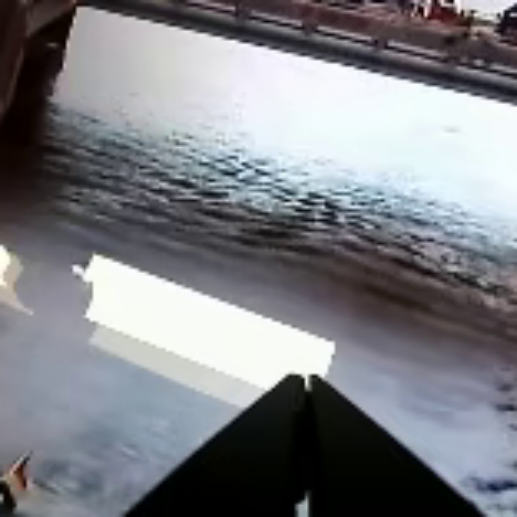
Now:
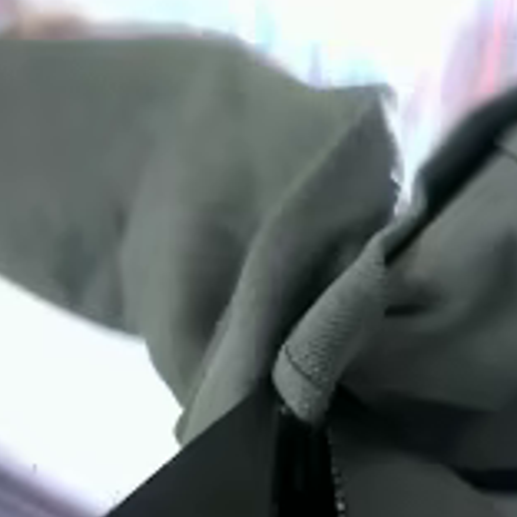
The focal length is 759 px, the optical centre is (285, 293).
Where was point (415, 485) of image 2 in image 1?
on the gripper
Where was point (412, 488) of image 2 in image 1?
on the gripper
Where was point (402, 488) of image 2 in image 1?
on the gripper
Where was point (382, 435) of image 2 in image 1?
on the gripper
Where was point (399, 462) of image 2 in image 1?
on the gripper
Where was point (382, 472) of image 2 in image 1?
on the gripper
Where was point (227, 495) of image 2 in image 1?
on the gripper
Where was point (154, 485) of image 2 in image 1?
on the gripper
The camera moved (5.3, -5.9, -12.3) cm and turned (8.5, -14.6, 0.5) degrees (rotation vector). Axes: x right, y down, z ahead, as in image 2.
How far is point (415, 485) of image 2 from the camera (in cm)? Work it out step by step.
Match in image 1: it moves with the camera, so can't triangulate
Depth by eye ~ 11.1 cm
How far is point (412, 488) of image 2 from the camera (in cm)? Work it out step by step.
Match in image 1: it moves with the camera, so can't triangulate
Depth by eye ~ 11.1 cm
